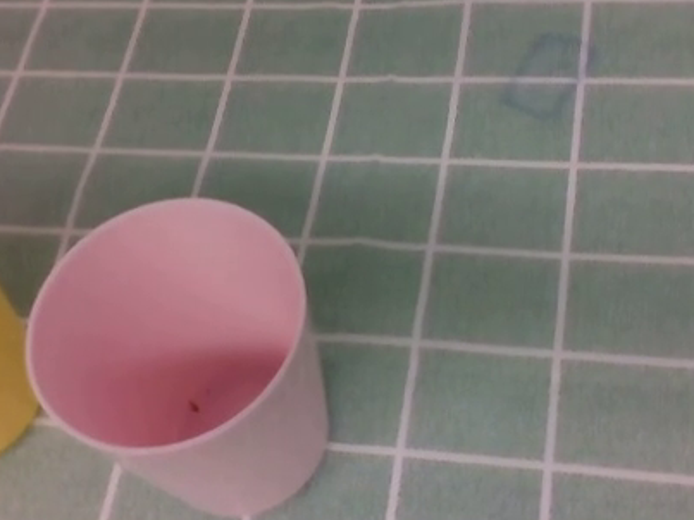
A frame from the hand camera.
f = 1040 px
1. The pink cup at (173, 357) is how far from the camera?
about 35.3 cm
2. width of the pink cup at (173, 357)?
about 7.5 cm
